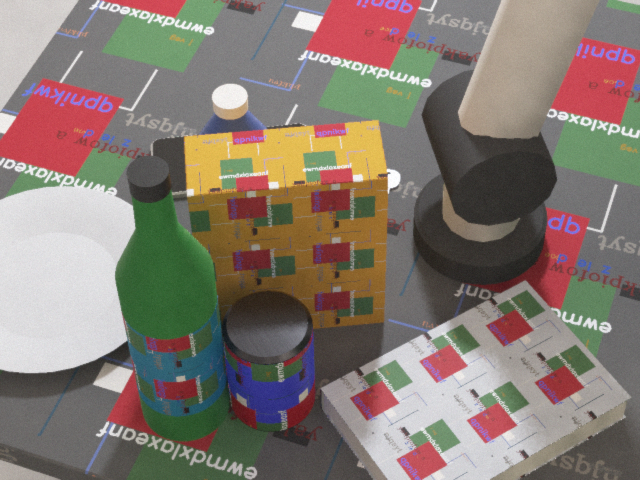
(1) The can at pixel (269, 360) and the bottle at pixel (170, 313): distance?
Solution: 103 millimetres
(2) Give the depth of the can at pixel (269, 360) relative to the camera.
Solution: 1136 millimetres
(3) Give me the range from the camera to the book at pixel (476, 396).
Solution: 1202 millimetres
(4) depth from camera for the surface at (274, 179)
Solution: 1141 millimetres
